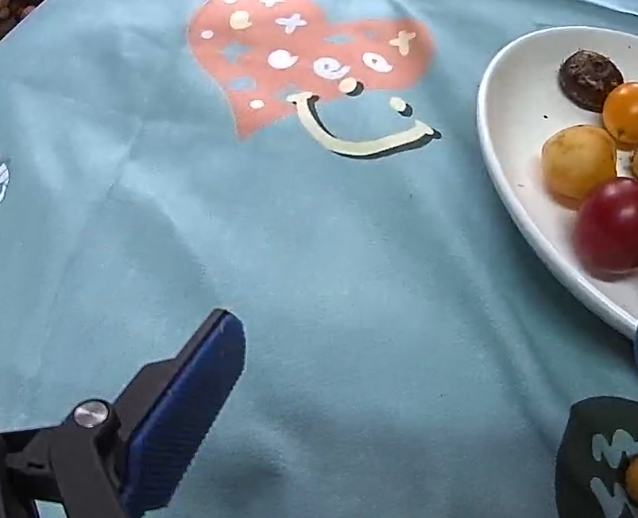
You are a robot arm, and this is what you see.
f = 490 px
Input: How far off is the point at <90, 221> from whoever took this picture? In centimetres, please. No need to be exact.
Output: 21 centimetres
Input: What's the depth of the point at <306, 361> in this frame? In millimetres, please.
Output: 175 millimetres
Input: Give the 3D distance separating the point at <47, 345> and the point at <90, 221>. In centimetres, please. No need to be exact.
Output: 6 centimetres
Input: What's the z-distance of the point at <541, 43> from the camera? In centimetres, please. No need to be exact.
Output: 25 centimetres
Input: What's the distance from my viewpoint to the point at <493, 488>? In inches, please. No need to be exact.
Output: 6 inches
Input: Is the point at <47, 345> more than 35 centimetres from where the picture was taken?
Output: no
